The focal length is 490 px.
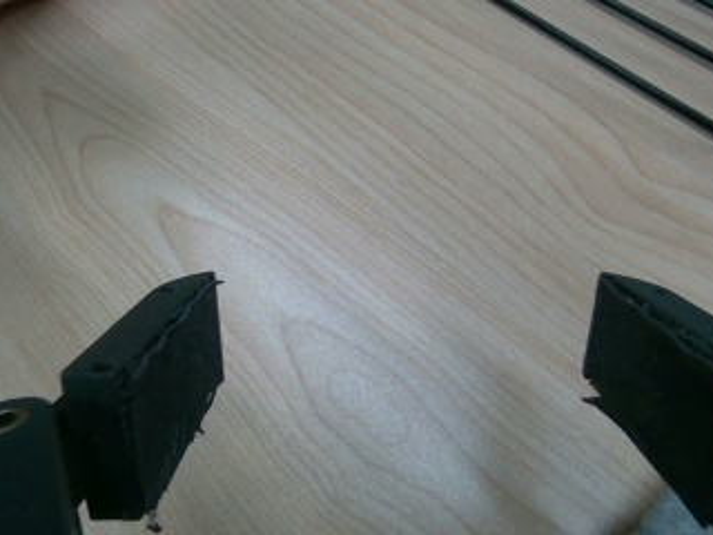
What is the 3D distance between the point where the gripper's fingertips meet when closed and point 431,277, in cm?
3.3

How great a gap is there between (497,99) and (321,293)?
0.100 meters

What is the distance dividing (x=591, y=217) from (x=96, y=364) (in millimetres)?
144

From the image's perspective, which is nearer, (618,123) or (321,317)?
(321,317)

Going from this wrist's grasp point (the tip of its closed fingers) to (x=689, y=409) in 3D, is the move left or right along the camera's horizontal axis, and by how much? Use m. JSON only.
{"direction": "right", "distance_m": 0.039}

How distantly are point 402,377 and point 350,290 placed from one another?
0.029 metres

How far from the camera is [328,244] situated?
14.8 centimetres

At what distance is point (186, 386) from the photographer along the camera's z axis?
0.260 ft

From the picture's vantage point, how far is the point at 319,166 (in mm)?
162

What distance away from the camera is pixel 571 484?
4.59 inches

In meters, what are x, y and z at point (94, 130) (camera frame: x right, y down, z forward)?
(-0.091, -0.048, 0.169)

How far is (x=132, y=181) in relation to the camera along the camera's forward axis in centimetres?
15.9

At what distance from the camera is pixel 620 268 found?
0.473 feet

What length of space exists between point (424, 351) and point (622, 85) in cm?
13.1

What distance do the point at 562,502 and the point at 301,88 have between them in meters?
0.155

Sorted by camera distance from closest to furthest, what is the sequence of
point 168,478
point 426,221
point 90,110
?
point 168,478
point 426,221
point 90,110

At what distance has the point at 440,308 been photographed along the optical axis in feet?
0.453

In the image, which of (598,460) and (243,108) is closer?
(598,460)

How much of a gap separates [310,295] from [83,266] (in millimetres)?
69

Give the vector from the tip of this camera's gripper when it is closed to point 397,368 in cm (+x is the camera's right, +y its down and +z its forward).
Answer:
(0.1, 1.9, 1.8)

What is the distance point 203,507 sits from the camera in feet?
0.374

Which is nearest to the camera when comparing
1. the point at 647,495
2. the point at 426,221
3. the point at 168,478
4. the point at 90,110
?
the point at 168,478

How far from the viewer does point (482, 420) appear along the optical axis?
12.4cm

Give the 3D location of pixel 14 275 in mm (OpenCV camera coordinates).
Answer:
(-101, 2, 142)

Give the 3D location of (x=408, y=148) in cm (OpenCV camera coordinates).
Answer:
(1.8, -4.1, 16.5)

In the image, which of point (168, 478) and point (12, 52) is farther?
point (12, 52)

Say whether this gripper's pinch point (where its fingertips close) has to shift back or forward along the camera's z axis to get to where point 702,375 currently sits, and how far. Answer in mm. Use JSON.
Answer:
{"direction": "back", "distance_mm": 46}
